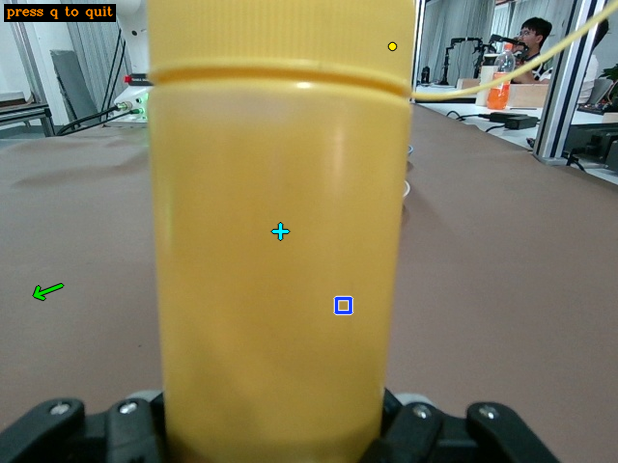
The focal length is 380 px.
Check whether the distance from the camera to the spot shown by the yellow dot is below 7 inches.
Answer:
yes
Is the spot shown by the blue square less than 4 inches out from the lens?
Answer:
yes
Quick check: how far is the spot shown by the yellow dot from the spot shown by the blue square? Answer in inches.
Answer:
Estimated: 2.2 inches.
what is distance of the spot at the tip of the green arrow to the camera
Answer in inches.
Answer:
It's 12.5 inches away.
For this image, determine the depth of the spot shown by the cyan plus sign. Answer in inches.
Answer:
I'd estimate 3.0 inches.
